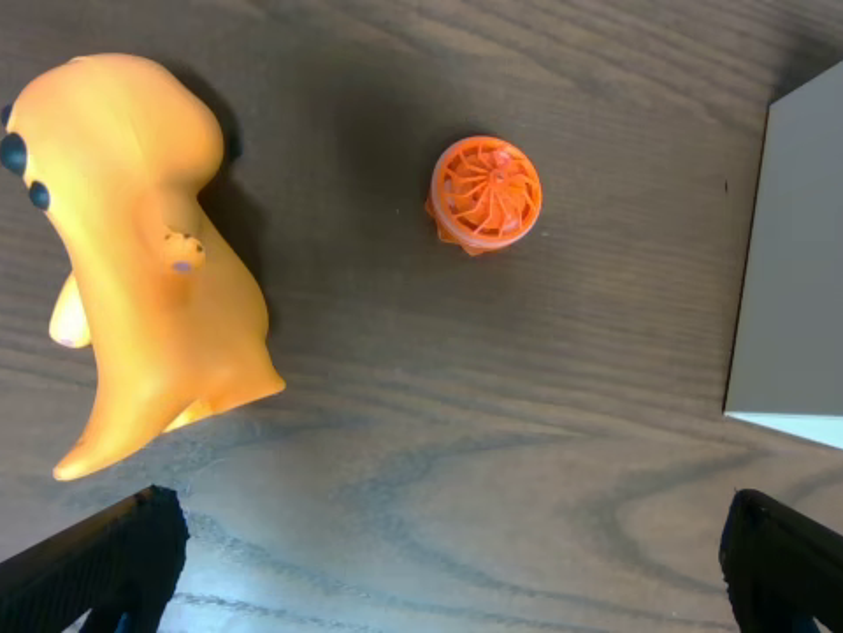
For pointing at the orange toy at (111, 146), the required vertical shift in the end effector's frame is up.
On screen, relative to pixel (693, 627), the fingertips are higher.
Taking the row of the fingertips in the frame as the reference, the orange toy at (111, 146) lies above it.
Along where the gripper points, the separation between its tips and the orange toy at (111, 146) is 4.8in.
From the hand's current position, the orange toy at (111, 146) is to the left.
